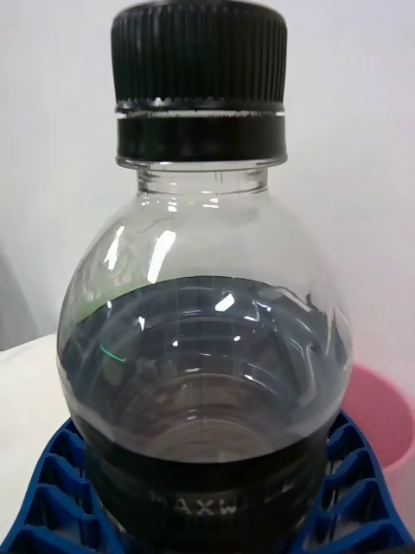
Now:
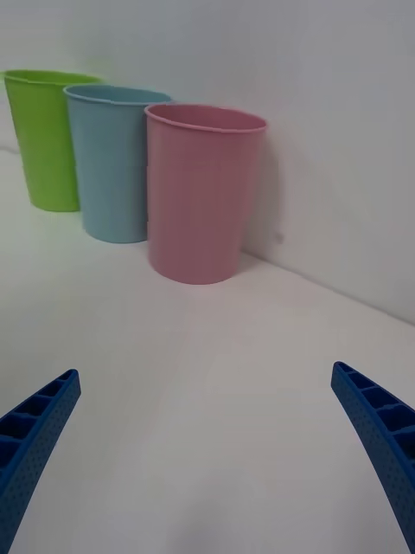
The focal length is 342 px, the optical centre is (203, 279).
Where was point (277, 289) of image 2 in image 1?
out of view
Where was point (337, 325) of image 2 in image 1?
out of view
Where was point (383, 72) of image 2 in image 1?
out of view
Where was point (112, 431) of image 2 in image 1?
out of view
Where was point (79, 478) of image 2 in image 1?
out of view
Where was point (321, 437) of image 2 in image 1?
out of view
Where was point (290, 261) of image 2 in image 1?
out of view
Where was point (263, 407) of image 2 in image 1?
out of view
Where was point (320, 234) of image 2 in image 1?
out of view
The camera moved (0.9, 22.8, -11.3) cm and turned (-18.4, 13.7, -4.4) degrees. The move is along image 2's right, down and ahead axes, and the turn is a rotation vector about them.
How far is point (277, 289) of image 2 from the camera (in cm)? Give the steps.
Match in image 1: out of view, so can't triangulate
Estimated depth: about 52.3 cm
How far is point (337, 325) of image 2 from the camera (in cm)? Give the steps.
Match in image 1: out of view, so can't triangulate
Estimated depth: about 46.8 cm
